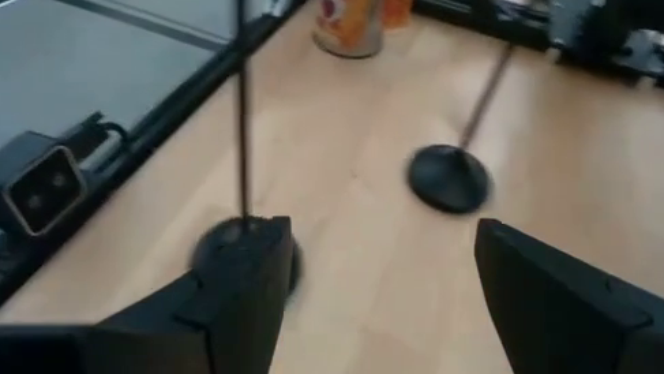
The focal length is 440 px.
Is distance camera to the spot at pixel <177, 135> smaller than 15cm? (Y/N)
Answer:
N.
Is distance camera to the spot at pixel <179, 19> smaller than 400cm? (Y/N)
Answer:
Y.
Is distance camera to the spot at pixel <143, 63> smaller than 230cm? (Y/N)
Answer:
Y.
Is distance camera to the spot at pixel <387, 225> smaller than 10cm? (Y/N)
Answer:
N.
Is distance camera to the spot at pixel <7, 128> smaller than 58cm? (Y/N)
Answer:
N.
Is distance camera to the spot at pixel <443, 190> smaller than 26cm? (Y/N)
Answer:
N.
